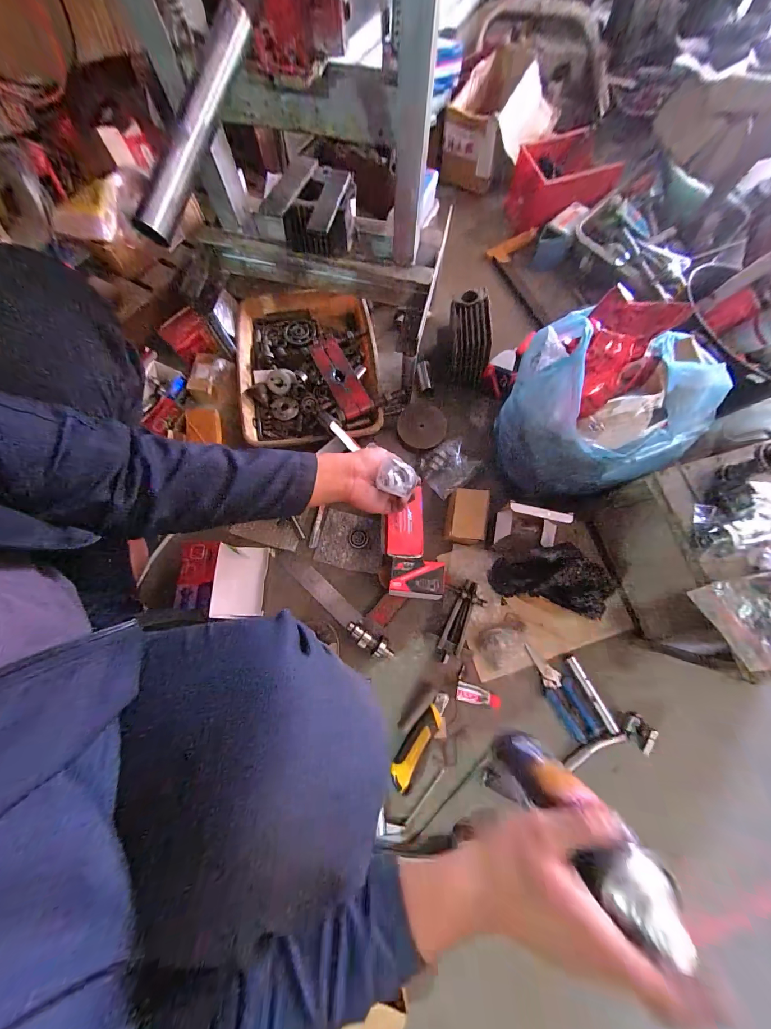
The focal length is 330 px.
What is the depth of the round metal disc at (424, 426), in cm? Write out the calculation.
Edge pixels: (421, 400), (421, 452)
Physical size across the view ≈ 10.5 cm
Size in pixels = 452 - 400 = 52 px
Depth = focal length × physical size / size in pixels = 330 × 10.5 / 52 = 66.6 cm
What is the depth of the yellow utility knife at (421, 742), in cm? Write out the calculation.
Edge pixels: (445, 694), (394, 787)
Physical size across the view ≈ 17.2 cm
Size in pixels = √((445 - 394)² + (787 - 694)²) = 106 px
Depth = focal length × physical size / size in pixels = 330 × 17.2 / 106 = 53.5 cm
